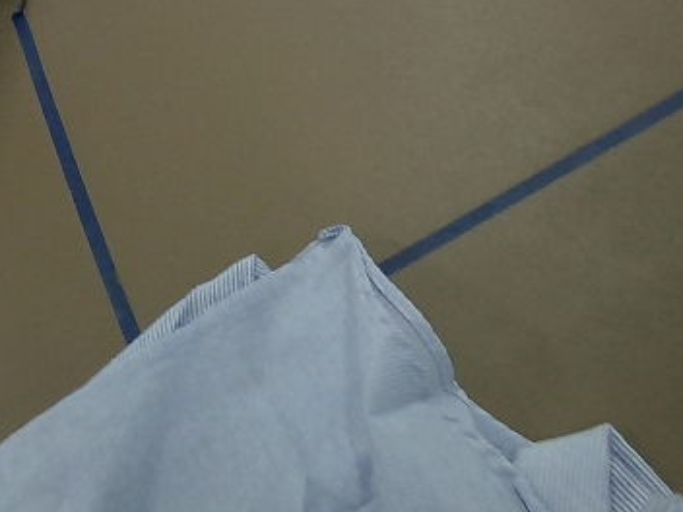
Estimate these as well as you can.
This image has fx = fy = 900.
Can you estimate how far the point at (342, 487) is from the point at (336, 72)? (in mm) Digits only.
259
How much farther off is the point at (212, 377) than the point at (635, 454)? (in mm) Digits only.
68
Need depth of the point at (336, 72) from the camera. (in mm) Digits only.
554
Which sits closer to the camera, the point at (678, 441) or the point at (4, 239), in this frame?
point at (678, 441)
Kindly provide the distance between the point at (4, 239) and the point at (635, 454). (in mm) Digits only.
399
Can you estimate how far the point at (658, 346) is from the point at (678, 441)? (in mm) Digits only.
46
